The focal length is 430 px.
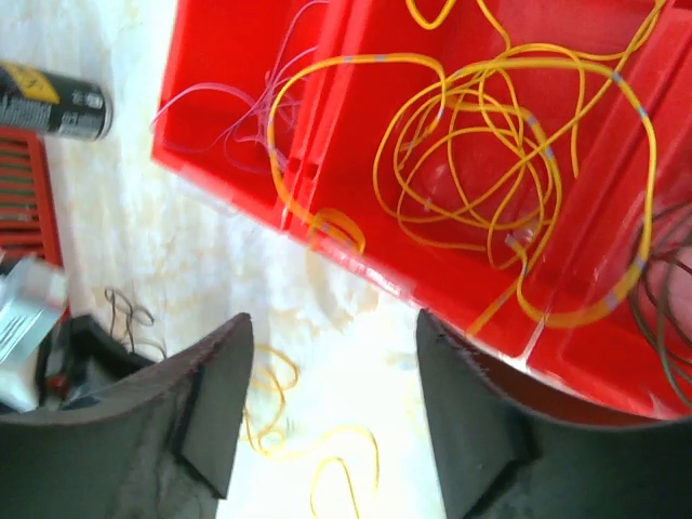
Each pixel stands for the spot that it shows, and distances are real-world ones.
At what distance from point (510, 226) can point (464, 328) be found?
8.4 centimetres

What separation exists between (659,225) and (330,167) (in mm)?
149

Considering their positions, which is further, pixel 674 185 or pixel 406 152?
pixel 406 152

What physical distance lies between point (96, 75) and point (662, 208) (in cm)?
49.3

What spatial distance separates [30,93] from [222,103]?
209 millimetres

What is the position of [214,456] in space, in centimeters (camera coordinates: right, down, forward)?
(-3.4, 5.0, 10.8)

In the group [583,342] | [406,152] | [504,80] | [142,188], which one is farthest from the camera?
[142,188]

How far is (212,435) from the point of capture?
105 mm

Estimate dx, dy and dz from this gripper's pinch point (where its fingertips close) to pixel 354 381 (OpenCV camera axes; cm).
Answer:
(0.9, 6.2, 14.5)

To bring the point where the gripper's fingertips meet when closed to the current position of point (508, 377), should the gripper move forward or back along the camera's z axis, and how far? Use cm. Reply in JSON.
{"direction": "back", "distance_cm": 6.1}

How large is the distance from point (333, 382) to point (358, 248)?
0.148 meters

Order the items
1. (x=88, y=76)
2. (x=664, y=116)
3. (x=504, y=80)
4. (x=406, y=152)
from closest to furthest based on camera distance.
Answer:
(x=664, y=116) < (x=504, y=80) < (x=406, y=152) < (x=88, y=76)

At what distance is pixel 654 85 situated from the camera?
12.5 cm

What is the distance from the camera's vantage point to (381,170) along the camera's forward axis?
23.5cm

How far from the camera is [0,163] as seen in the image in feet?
1.522

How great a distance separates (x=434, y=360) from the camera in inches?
5.11

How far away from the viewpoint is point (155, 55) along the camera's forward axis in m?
0.374

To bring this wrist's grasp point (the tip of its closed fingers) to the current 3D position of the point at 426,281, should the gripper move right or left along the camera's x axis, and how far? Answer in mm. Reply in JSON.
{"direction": "right", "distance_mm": 37}

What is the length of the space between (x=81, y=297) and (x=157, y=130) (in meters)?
0.334

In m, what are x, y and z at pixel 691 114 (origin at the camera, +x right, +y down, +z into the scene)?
(0.100, -0.043, 0.121)

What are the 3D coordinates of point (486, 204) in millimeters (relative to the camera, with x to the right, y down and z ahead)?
(76, -32, 229)

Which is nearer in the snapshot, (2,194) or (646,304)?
(646,304)

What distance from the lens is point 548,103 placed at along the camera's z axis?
0.677 ft

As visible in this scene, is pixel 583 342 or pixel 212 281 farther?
pixel 212 281

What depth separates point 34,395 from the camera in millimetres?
231

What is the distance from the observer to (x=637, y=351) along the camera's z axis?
0.566 ft

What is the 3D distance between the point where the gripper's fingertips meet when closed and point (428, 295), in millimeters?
44
